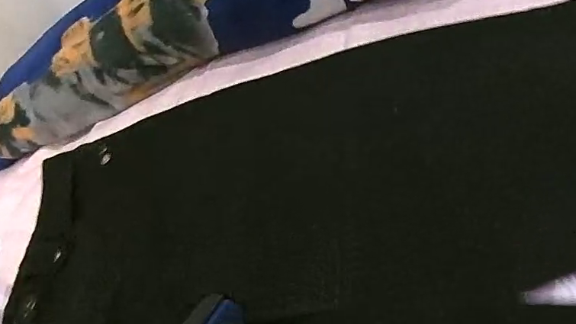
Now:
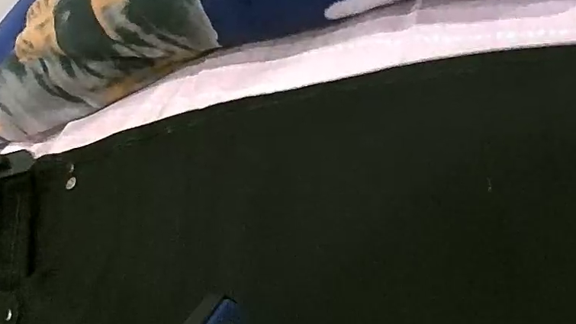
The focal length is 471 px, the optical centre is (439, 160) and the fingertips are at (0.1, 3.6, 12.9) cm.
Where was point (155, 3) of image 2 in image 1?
[173, 22]
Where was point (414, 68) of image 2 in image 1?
[352, 51]
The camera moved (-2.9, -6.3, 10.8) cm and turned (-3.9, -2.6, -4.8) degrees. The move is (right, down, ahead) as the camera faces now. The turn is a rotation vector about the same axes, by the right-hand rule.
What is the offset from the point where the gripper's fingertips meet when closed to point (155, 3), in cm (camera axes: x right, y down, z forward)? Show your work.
Match in image 1: (173, 22)
Lens distortion: too large to triangulate
Depth by eye: about 23.1 cm
Right of the camera: about -16.9 cm
Down from the camera: about -9.4 cm
From the fingertips = (right, down, depth) - fingertips = (-16.9, -9.4, 23.1) - (0.1, 3.6, 12.9) = (-17.0, -13.0, 10.2) cm
Between the fingers? no
